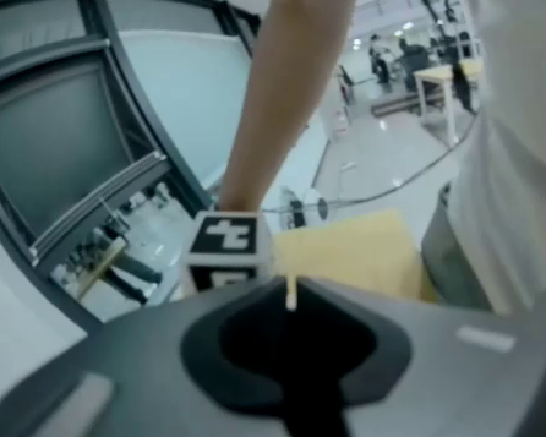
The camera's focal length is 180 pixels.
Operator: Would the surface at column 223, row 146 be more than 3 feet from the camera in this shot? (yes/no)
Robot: yes
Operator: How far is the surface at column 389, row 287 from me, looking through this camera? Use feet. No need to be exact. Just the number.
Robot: 1
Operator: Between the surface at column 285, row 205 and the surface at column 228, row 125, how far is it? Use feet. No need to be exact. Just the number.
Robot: 3
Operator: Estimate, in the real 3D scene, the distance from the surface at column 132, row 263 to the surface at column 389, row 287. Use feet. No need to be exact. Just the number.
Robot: 7
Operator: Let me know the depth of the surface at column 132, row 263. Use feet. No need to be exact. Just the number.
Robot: 5
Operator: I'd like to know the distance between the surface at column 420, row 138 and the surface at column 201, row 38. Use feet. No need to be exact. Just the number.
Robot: 8
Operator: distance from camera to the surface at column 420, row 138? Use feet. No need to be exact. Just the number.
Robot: 5
